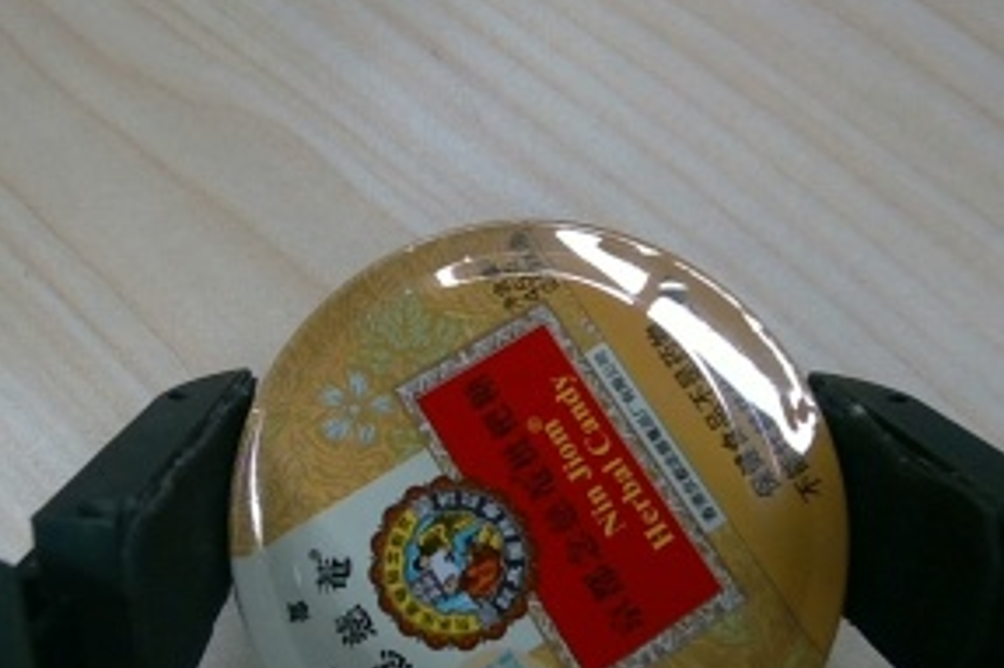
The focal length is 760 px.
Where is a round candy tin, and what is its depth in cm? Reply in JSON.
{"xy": [540, 522], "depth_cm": 7.5}
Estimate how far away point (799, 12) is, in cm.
14.1
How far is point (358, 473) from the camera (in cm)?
7.5
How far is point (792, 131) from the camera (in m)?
0.134
